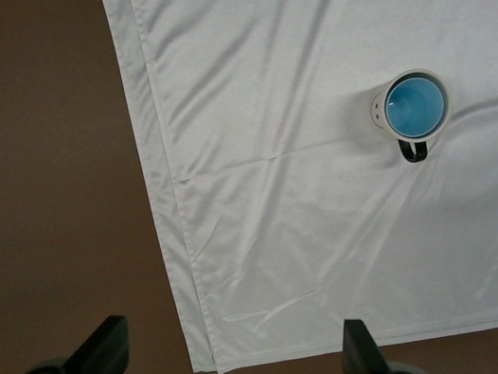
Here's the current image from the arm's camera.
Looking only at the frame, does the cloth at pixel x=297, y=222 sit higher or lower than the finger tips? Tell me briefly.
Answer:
The cloth at pixel x=297, y=222 is higher in the frame.
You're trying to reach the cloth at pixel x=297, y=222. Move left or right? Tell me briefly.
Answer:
From what I can see, right.
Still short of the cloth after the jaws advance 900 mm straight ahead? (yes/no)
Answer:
no
